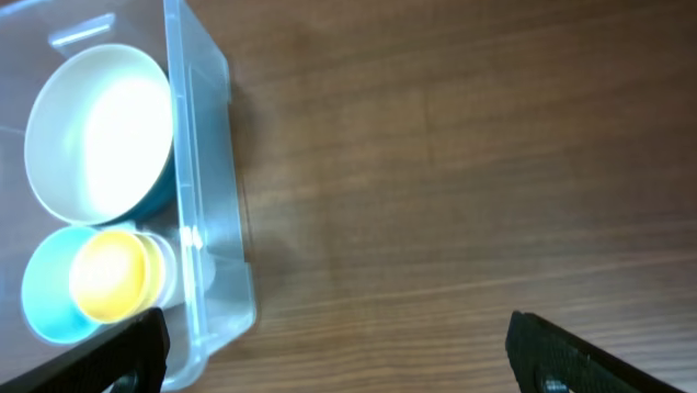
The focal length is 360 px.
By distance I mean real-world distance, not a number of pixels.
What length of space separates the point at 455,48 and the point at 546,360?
0.39 metres

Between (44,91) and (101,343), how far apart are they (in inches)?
18.78

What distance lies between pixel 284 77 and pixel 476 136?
9.38 inches

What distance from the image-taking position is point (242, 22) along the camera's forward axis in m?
0.46

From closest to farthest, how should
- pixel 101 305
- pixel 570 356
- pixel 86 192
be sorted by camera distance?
pixel 570 356
pixel 101 305
pixel 86 192

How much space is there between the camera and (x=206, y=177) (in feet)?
1.09

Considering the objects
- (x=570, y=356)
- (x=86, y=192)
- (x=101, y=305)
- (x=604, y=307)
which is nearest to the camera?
(x=570, y=356)

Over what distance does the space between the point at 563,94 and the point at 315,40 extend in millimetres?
290

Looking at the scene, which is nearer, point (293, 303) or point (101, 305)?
point (101, 305)

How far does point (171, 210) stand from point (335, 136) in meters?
0.21

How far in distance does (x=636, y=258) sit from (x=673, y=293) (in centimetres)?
4.1

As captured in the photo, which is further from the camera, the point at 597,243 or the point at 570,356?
the point at 597,243

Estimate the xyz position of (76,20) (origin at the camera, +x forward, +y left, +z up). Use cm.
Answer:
(37.3, 29.0, 18.8)

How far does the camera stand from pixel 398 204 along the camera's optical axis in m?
0.39

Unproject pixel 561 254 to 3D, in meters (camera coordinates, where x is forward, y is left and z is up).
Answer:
(0.349, -0.210, -0.057)

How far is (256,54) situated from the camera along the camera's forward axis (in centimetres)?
45.1

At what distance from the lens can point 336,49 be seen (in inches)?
16.97

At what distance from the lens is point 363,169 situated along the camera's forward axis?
0.40 m

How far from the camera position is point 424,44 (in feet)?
1.35

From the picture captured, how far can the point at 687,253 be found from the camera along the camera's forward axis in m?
0.33

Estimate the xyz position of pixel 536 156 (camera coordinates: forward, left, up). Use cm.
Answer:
(36.8, -19.5, 4.2)

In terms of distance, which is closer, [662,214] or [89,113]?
[662,214]

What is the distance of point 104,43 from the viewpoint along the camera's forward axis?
1.303 ft
